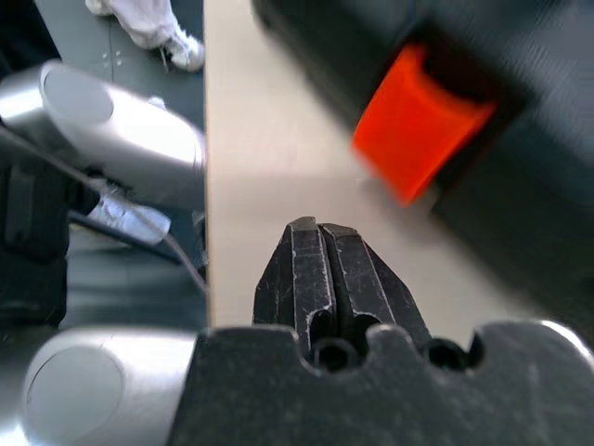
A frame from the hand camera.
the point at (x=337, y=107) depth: 5.8 inches
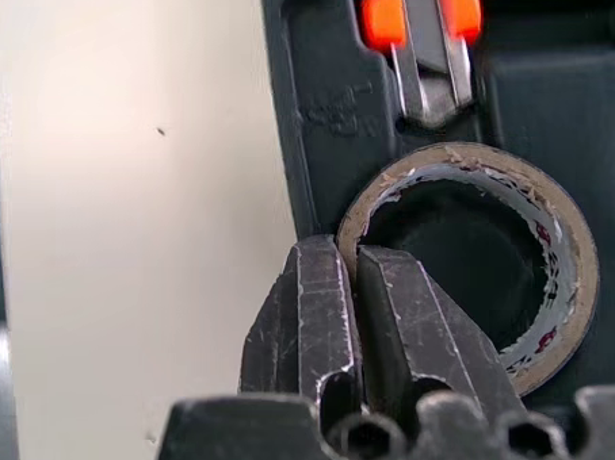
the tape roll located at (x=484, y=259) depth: 4.6 inches
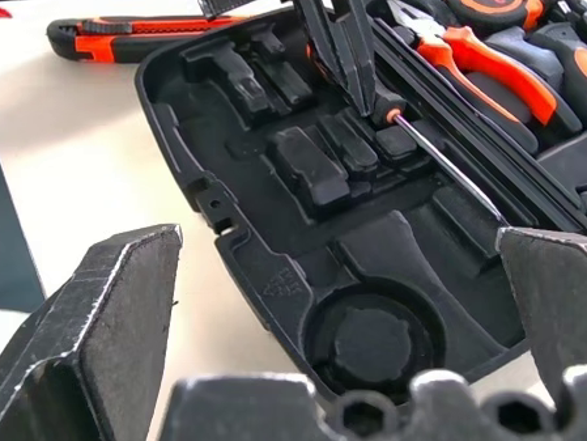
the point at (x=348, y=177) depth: 10.0 inches
